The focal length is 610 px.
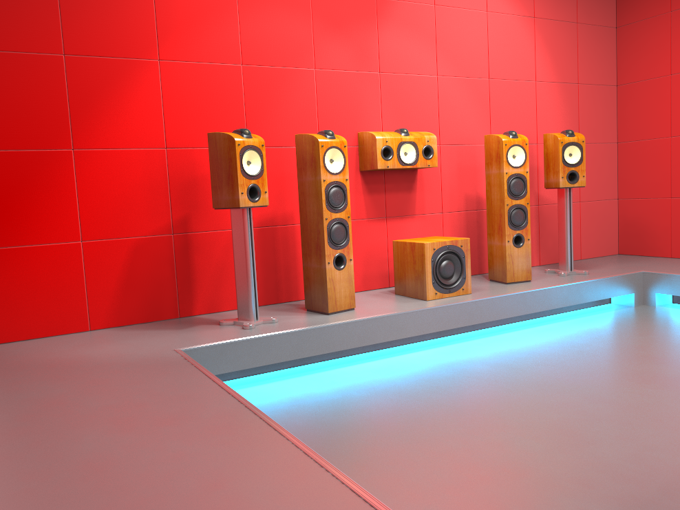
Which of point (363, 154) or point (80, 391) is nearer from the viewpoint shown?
point (80, 391)

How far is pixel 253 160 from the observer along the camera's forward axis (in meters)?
3.25

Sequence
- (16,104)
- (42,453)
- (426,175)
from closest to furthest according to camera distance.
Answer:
(42,453)
(16,104)
(426,175)

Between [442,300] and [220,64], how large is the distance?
1961mm

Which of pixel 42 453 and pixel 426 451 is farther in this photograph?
pixel 426 451

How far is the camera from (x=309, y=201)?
3507 mm

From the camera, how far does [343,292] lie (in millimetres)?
3536

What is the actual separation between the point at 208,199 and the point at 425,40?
198 centimetres

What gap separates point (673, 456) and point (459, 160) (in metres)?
2.90

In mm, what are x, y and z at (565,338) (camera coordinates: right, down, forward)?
(1353, 500, 3672)

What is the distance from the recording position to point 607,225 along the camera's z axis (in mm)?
5456

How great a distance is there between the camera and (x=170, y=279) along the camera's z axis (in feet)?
11.8

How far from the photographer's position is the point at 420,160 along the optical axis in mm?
4137

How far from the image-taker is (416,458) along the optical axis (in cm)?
214

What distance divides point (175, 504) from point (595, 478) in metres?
1.30

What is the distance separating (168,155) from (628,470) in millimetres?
2789

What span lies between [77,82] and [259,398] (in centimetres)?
195

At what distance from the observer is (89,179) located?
3.34m

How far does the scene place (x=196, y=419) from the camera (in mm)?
1931

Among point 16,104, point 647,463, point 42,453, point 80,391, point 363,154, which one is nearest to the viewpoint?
point 42,453

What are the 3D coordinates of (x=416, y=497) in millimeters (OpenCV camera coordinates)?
(232, 741, 1866)

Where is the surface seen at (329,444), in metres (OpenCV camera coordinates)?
(-0.04, 0.71, 2.29)

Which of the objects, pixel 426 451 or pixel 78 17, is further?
pixel 78 17
